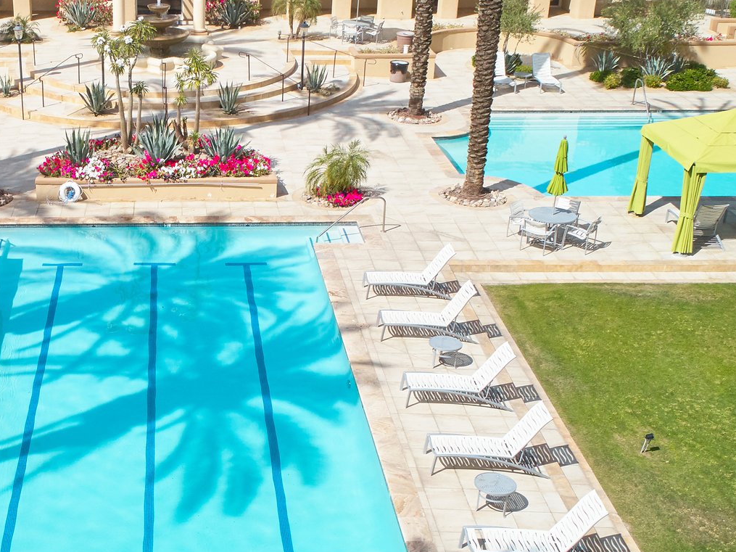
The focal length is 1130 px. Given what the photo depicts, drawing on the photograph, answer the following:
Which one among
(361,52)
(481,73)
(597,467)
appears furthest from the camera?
(361,52)

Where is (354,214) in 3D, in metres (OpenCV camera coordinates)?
(-0.30, -1.15, 21.91)

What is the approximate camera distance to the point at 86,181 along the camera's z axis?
21.8 m

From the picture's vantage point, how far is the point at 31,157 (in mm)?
24746

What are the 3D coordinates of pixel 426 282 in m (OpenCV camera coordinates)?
(0.86, 0.11, 18.11)

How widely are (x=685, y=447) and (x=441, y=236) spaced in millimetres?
7338

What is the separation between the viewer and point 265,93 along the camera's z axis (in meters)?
30.3

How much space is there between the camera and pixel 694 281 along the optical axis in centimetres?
2002

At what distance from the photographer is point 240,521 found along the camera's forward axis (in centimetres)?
1311

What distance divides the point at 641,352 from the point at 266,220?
24.4 ft

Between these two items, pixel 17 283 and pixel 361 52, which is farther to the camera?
pixel 361 52

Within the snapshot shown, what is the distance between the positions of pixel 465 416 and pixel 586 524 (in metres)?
3.16

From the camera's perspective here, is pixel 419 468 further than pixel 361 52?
No

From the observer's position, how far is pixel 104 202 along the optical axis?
21852mm

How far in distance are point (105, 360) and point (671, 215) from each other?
11689 mm

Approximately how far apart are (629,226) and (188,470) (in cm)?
1138

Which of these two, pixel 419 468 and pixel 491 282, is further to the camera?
pixel 491 282

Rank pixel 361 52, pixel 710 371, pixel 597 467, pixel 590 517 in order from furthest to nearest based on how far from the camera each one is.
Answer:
pixel 361 52 → pixel 710 371 → pixel 597 467 → pixel 590 517

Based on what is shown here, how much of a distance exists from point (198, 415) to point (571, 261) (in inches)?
312

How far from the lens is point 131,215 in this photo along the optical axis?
69.7 feet

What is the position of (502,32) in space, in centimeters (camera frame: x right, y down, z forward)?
(378, -713, 3537)

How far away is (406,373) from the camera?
51.0 ft

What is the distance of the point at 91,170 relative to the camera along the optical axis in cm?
2201
